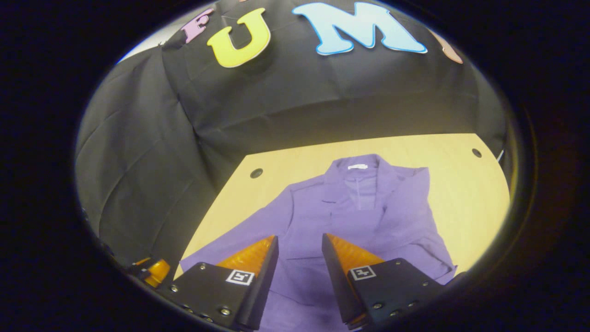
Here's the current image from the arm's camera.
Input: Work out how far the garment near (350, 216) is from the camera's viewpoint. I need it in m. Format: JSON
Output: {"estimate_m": 0.282}
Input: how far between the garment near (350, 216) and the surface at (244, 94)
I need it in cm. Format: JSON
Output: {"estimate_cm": 59.7}
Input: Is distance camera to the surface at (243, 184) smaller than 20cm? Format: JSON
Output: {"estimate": false}
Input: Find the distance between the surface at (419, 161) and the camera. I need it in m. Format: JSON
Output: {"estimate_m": 0.327}
